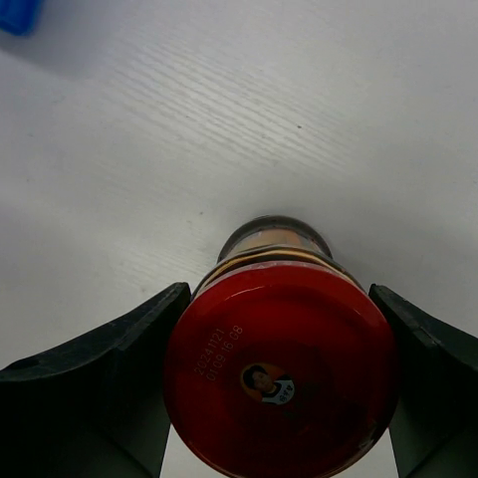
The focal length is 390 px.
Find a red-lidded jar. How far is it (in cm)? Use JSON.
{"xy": [283, 368], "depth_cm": 9.9}
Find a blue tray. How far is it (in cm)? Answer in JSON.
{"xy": [17, 22], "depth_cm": 20.5}
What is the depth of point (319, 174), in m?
0.227
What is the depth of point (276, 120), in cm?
22.2
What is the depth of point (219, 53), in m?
0.217
